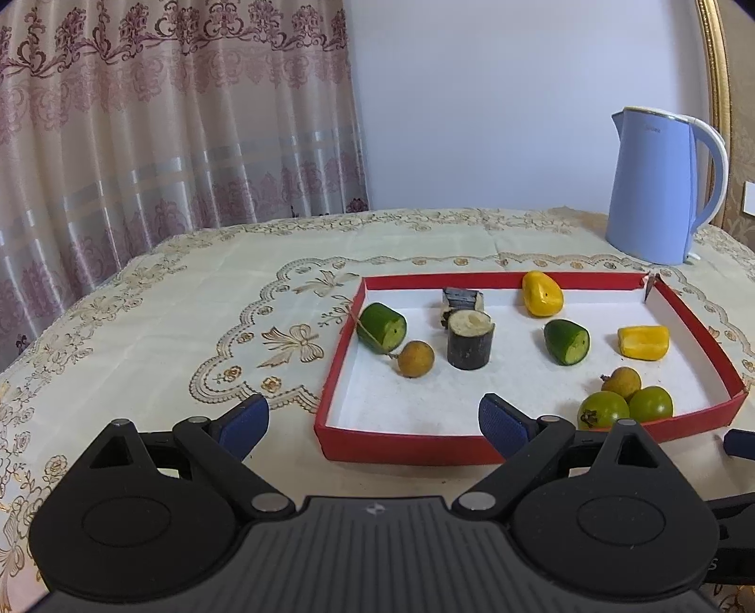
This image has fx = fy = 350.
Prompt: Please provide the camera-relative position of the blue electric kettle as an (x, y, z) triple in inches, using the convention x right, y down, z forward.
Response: (16.0, -5.4, 15.1)

